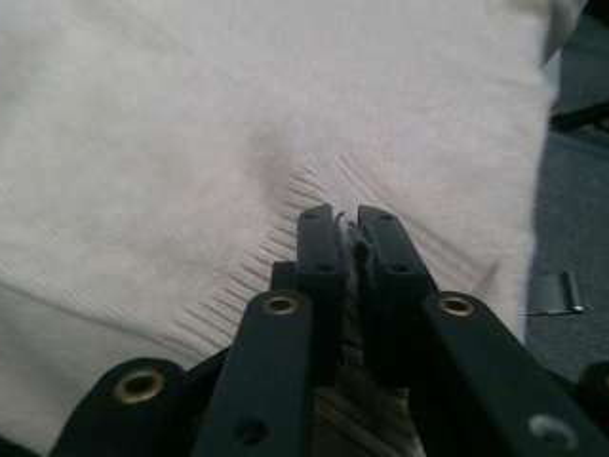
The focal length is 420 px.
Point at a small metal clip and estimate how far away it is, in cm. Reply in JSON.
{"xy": [560, 292], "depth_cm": 18.6}
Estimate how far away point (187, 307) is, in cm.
9.9
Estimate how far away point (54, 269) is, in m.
0.123
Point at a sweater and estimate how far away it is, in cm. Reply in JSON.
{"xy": [328, 191], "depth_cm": 12.5}
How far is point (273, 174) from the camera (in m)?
0.136
